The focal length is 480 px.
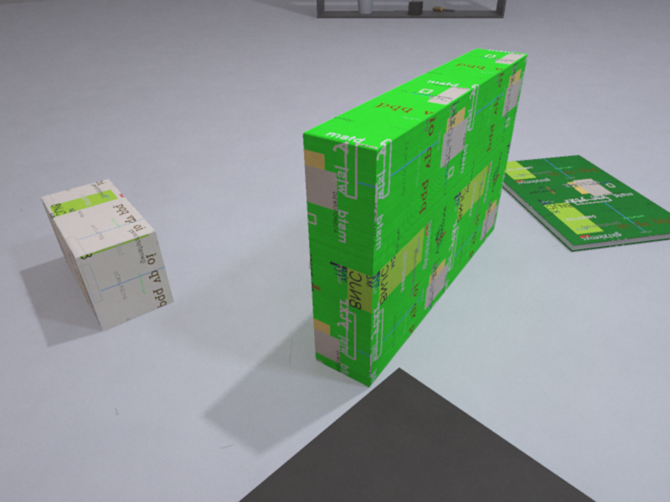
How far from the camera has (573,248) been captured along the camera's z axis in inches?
20.46

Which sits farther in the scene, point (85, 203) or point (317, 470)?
point (85, 203)

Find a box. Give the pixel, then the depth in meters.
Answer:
(109, 252), 0.400 meters

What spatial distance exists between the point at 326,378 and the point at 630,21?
196.4 centimetres

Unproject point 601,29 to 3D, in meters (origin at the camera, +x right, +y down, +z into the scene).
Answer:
(0.891, -0.740, 1.611)

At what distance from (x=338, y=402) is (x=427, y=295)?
125mm

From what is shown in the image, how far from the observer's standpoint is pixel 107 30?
1781 millimetres

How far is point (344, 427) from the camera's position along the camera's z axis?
0.311m

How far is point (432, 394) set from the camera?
33.1 centimetres

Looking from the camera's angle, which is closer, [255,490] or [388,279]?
[255,490]

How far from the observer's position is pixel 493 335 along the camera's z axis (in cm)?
41.5

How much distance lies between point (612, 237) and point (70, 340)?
551 millimetres

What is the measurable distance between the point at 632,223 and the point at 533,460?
14.73 inches

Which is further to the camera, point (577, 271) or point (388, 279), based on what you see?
point (577, 271)

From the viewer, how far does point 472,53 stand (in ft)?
1.508

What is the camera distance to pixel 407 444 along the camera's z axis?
0.983 ft

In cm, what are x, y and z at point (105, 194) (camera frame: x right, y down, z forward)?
(-22.7, -5.6, 47.7)

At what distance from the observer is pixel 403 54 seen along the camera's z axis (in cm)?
134.6
